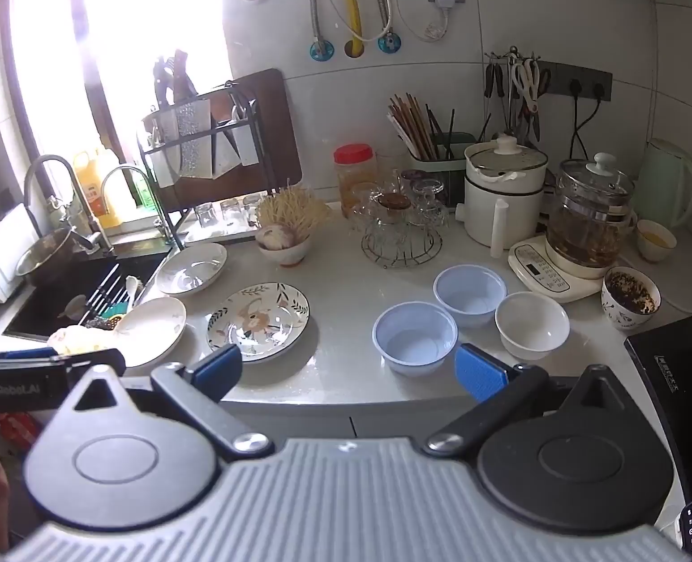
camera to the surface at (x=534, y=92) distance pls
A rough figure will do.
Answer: 531 mm, roughly.
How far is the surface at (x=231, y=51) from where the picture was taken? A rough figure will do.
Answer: It's about 599 mm away.
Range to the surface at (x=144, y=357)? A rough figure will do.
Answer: I'd say 490 mm.
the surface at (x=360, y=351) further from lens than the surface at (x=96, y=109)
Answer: No.
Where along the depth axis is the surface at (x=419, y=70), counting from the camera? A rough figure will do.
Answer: 618 mm, roughly.
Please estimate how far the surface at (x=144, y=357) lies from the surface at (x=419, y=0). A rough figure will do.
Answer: Looks like 902 mm.
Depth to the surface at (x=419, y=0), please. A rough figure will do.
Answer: About 509 mm.
